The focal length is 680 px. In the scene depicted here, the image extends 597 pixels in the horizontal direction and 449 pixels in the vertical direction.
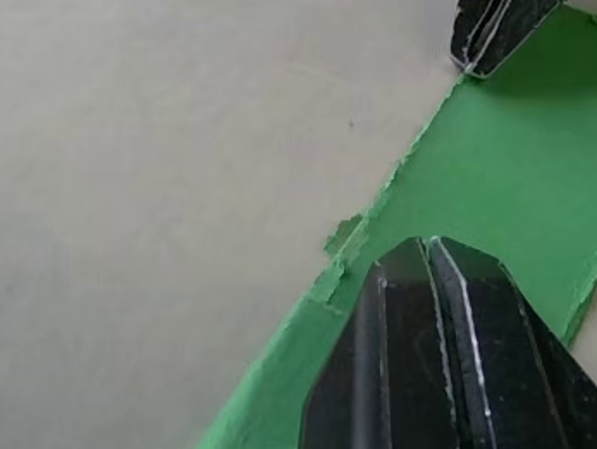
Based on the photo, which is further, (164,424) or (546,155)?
(546,155)

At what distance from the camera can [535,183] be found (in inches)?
4.41

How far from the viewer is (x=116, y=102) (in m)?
0.12

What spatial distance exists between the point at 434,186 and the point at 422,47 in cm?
3.1

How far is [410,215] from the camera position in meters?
0.11

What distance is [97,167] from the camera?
11.6 cm

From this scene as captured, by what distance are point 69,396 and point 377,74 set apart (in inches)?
2.92

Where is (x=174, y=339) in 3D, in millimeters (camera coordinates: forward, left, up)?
(100, 18, -17)

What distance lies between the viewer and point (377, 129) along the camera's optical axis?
0.391 feet

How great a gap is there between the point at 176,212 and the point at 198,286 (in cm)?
1.4

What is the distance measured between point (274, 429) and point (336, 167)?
4.7cm

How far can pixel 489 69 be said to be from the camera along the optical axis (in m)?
0.12

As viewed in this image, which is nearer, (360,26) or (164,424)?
(164,424)

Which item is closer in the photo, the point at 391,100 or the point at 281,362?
the point at 281,362

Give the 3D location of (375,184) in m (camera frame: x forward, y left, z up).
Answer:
(0.114, -0.013, 0.007)

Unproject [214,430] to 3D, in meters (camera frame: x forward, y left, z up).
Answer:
(0.090, 0.011, -0.027)

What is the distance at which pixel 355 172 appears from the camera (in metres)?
0.12

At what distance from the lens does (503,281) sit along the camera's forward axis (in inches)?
3.00

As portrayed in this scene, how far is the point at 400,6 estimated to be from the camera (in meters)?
0.13

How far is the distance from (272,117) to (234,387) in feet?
0.16

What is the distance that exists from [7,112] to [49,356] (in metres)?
0.05
